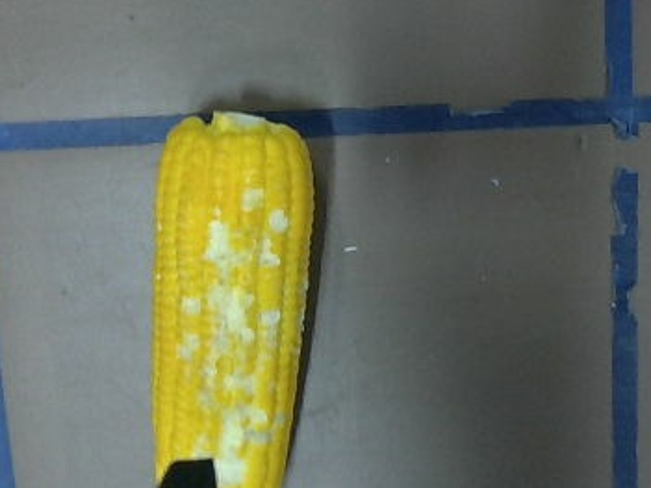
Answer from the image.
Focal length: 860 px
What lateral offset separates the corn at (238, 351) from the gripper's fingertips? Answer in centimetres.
left 6.6

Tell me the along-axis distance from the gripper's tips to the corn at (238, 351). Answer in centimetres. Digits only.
10.8

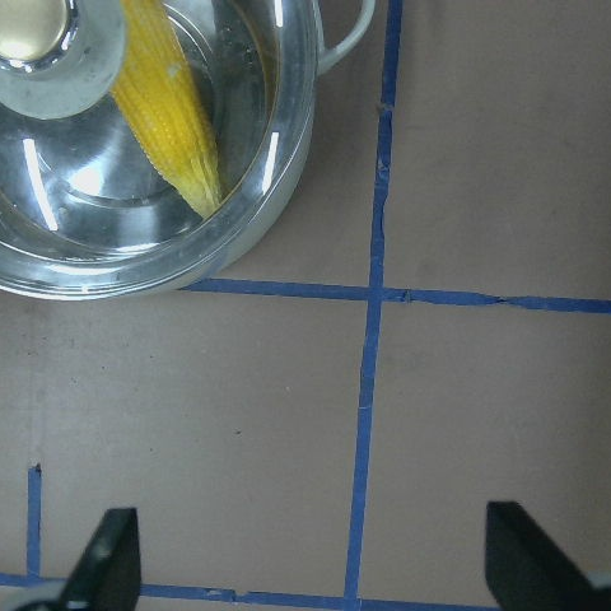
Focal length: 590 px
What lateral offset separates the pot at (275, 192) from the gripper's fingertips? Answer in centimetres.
left 0.7

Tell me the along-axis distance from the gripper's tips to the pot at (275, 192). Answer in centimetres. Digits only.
15.3

